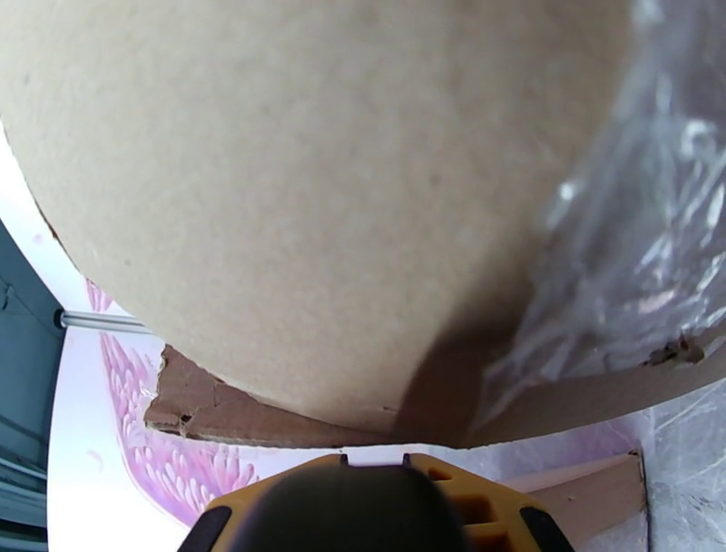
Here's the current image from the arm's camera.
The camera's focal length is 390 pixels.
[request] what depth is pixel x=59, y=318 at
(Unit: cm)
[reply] I'd say 78 cm.
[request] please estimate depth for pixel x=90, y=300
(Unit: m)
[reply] Depth: 0.76 m.
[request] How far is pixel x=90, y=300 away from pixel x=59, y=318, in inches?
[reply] That's roughly 7 in.
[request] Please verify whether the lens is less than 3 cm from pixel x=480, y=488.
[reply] No
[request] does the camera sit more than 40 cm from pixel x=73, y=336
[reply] Yes
